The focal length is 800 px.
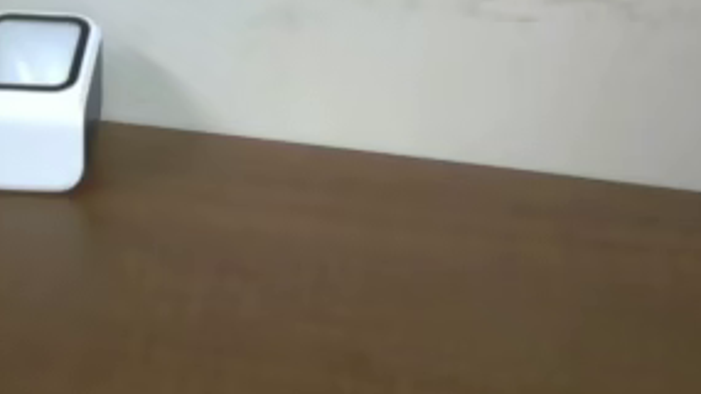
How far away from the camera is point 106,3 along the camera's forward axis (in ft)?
1.994

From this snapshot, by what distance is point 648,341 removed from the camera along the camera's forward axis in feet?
1.493

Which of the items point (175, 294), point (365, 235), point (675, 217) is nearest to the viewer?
point (175, 294)

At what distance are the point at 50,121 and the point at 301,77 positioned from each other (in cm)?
20.3

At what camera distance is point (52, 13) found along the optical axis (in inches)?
24.12

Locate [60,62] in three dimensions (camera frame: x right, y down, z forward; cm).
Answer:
(-20.2, -9.3, 53.8)

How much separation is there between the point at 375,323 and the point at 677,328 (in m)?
0.173

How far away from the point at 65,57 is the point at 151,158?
0.323ft

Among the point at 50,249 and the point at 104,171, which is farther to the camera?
the point at 104,171

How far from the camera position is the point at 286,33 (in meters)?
0.612

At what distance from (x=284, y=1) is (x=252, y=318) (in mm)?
275

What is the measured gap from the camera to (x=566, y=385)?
411mm

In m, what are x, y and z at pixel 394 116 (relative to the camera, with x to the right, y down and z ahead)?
(0.032, -0.062, 0.637)

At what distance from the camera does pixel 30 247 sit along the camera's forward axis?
1.520ft

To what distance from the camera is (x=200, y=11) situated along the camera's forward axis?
607 mm

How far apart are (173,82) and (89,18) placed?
8.4 centimetres

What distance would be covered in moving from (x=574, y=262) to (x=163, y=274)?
0.260 m

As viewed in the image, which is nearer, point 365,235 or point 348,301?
point 348,301

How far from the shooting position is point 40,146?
509 millimetres

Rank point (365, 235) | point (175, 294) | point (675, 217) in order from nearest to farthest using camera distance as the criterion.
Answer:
point (175, 294), point (365, 235), point (675, 217)

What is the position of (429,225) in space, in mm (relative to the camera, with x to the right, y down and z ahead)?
(51, 19, 549)

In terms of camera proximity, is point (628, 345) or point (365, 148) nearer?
point (628, 345)

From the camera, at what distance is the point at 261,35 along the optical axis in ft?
2.012
